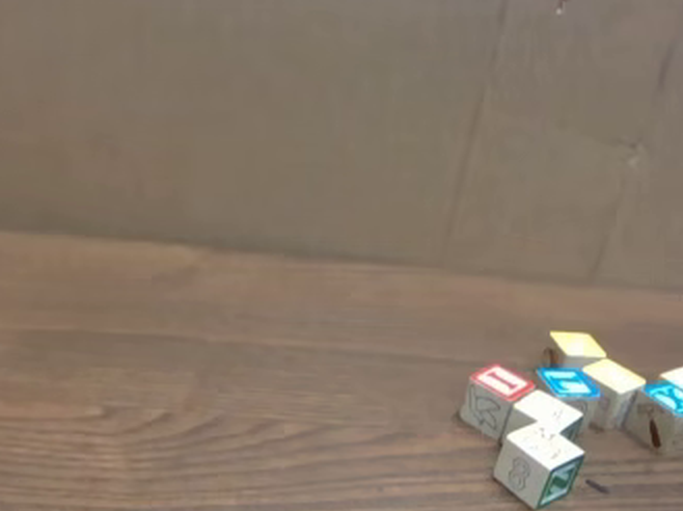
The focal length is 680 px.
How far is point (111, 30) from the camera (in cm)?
54.3
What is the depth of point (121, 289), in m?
0.531
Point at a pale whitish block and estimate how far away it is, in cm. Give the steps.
Position in the image: (540, 460)
Endpoints: (502, 442), (570, 487)
Size in the image = sqrt((570 - 502)^2 + (487 - 442)^2) = 82 px
Real size ≈ 4.3 cm
Distance = focal length * real size / size in the image = 680 * 4.3 / 82 = 35.7 cm
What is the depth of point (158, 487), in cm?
34.5
